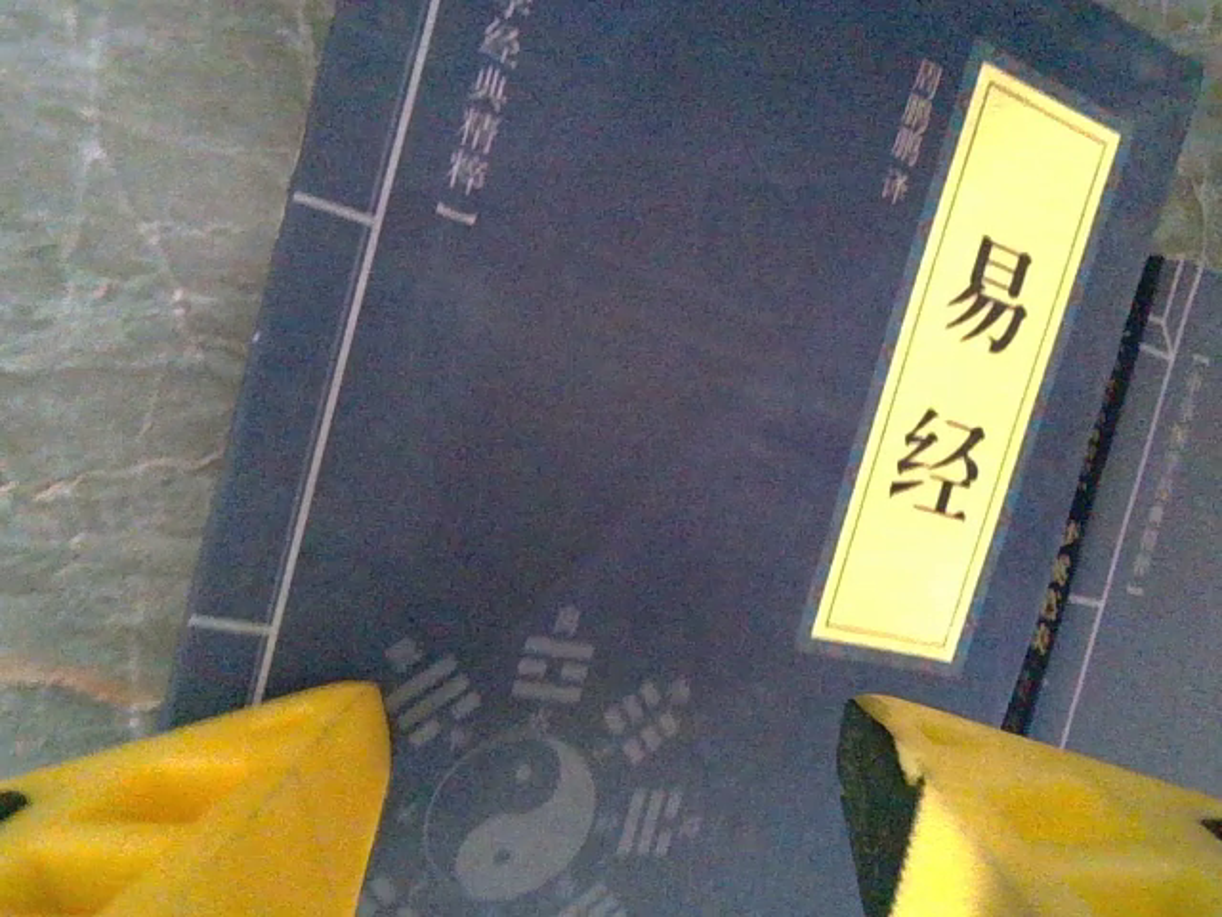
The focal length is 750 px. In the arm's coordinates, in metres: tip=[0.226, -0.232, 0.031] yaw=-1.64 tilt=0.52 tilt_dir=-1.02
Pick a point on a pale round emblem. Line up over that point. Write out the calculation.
Pale round emblem: at (516, 793)
Going straight down, the gripper lands at: (577, 700)
Gap right in the image: about -0.009 m
Gap up in the image: about -0.012 m
Image right, in the arm's axes = (cos(yaw), sin(yaw)) = (cos(-1.64), sin(-1.64)) = (-0.069, -0.998)
Image up, in the arm's axes = (-sin(yaw), cos(yaw)) = (0.998, -0.069)
Move = gap right * image right + gap up * image up = -0.009 * (-0.069, -0.998) + (-0.012) * (0.998, -0.069) = (-0.011, 0.010) m
Target = tip + move = (0.226, -0.232) + (-0.011, 0.010) = (0.215, -0.222) m
Length of the move = sqrt((-0.011)^2 + 0.010^2) = 0.015 m
Lined up before moving (within 0.02 m)? 0.015 < 0.02, so yes
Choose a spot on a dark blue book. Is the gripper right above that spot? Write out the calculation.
Dark blue book: at (650, 478)
Going straight down, the gripper lands at: (577, 700)
Gap right in the image: about 0.012 m
Gap up in the image: about 0.031 m
Image right, in the arm's axes = (cos(yaw), sin(yaw)) = (cos(-1.64), sin(-1.64)) = (-0.069, -0.998)
Image up, in the arm's axes = (-sin(yaw), cos(yaw)) = (0.998, -0.069)
Move = gap right * image right + gap up * image up = 0.012 * (-0.069, -0.998) + 0.031 * (0.998, -0.069) = (0.030, -0.014) m
Target = tip + move = (0.226, -0.232) + (0.030, -0.014) = (0.256, -0.246) m
Length of the move = sqrt(0.030^2 + (-0.014)^2) = 0.033 m
Lined up (within 0.02 m)? 0.033 >= 0.02, so no
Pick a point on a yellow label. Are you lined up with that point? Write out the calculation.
Yellow label: at (974, 363)
Going straight down, the gripper lands at: (577, 700)
Gap right in the image: about 0.069 m
Gap up in the image: about 0.045 m
Image right, in the arm's axes = (cos(yaw), sin(yaw)) = (cos(-1.64), sin(-1.64)) = (-0.069, -0.998)
Image up, in the arm's axes = (-sin(yaw), cos(yaw)) = (0.998, -0.069)
Move = gap right * image right + gap up * image up = 0.069 * (-0.069, -0.998) + 0.045 * (0.998, -0.069) = (0.040, -0.072) m
Target = tip + move = (0.226, -0.232) + (0.040, -0.072) = (0.266, -0.304) m
Length of the move = sqrt(0.040^2 + (-0.072)^2) = 0.082 m
Lined up (within 0.02 m)? 0.082 >= 0.02, so no
